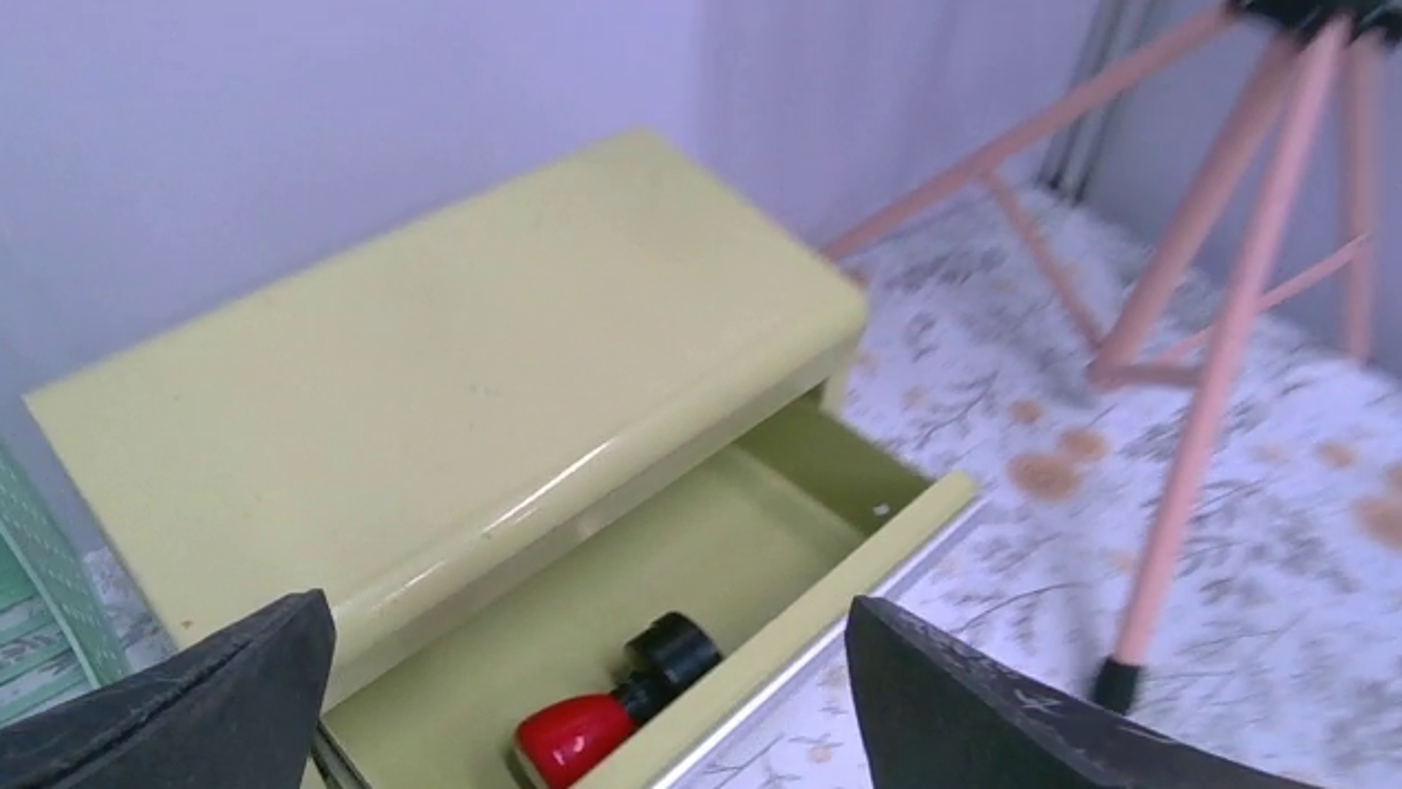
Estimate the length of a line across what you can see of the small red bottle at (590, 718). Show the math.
Actual size ≈ 7.8 cm
Endpoints: (525, 771), (700, 631)
Size in pixels = √((700 - 525)² + (771 - 631)²) = 224 px
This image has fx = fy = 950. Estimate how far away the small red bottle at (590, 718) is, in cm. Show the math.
Distance from the camera = focal length × actual size / size in pixels = 950 × 7.8 / 224 = 33.1 cm
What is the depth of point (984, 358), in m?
0.61
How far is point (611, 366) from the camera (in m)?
0.34
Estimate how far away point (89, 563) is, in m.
0.51
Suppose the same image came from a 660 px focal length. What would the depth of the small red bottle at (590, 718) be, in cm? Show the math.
Distance from the camera = focal length × actual size / size in pixels = 660 × 7.8 / 224 = 23.0 cm
